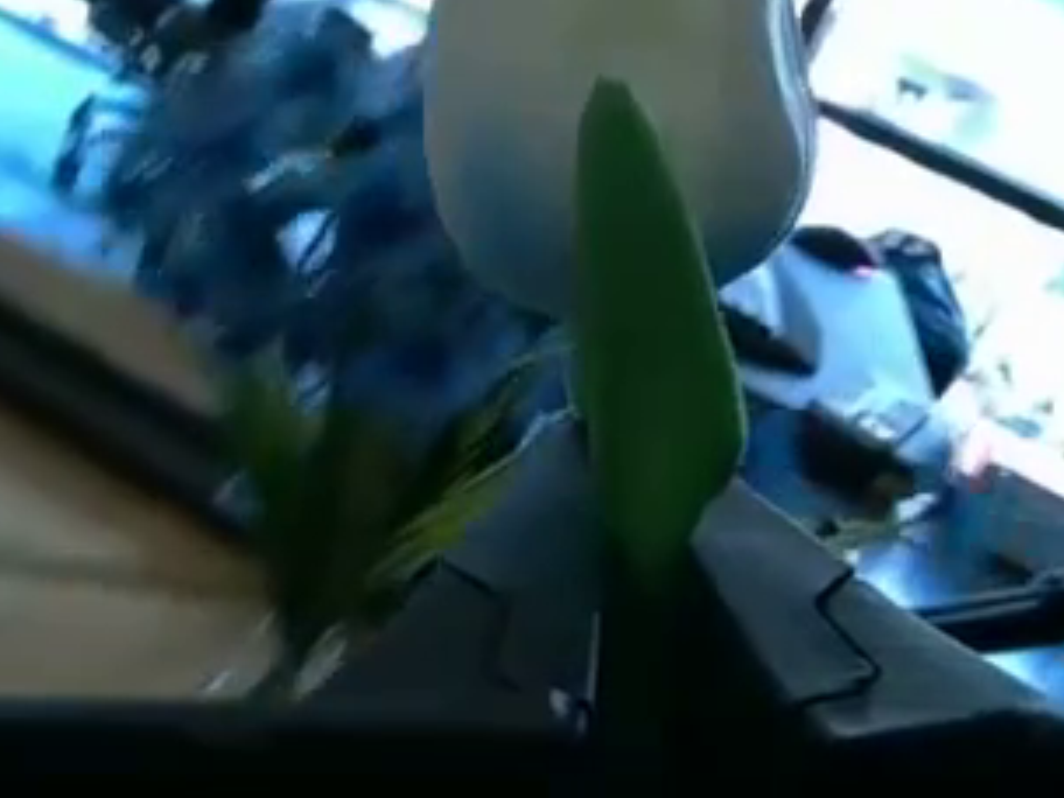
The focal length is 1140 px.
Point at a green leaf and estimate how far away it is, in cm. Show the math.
Position in the image: (659, 390)
Endpoints: (578, 349), (719, 320)
Size in pixels = sqrt((719 - 578)**2 + (349 - 320)**2) = 144 px
True size ~ 1.1 cm
Distance = focal length * true size / size in pixels = 1140 * 1.1 / 144 = 8.7 cm
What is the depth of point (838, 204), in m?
3.58
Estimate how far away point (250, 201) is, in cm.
28.9
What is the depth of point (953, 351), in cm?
327.2
